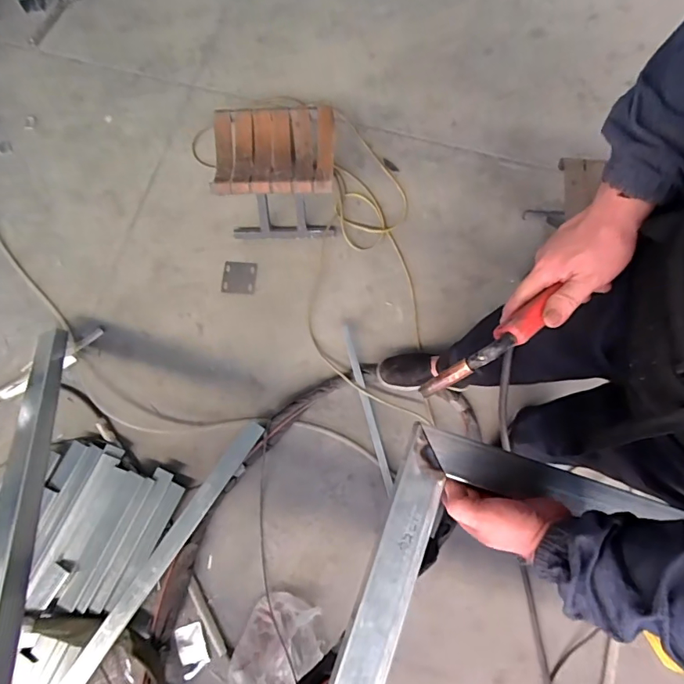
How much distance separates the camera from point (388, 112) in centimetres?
159.8

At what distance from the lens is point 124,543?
49.34 inches

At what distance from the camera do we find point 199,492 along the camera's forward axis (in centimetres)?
125.6

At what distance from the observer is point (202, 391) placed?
53.14 inches

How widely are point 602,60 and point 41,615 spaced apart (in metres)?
2.448

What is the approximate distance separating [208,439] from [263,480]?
0.205 meters

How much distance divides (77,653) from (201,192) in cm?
135.2

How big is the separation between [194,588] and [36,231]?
1248mm

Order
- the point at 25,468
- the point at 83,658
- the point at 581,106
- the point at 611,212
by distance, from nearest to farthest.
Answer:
1. the point at 611,212
2. the point at 83,658
3. the point at 25,468
4. the point at 581,106

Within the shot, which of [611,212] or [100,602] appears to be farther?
[100,602]

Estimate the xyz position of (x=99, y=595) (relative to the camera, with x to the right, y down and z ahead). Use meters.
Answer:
(-0.651, 0.681, 1.225)

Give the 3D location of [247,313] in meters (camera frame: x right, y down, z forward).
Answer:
(-0.294, -0.089, 1.419)

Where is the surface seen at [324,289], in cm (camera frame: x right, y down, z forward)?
(-5.5, -16.6, 143.5)

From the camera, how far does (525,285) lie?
500 mm

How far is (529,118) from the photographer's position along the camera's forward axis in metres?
1.568

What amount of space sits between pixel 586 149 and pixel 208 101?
1.336 metres

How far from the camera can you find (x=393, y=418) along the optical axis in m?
1.308

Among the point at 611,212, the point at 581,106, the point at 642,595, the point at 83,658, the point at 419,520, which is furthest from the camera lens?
the point at 581,106

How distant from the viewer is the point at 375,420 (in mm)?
1304

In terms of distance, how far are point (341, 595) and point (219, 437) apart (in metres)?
0.545

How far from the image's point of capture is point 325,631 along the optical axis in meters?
1.169

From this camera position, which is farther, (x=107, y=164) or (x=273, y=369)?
(x=107, y=164)

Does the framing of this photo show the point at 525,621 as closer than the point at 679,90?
No
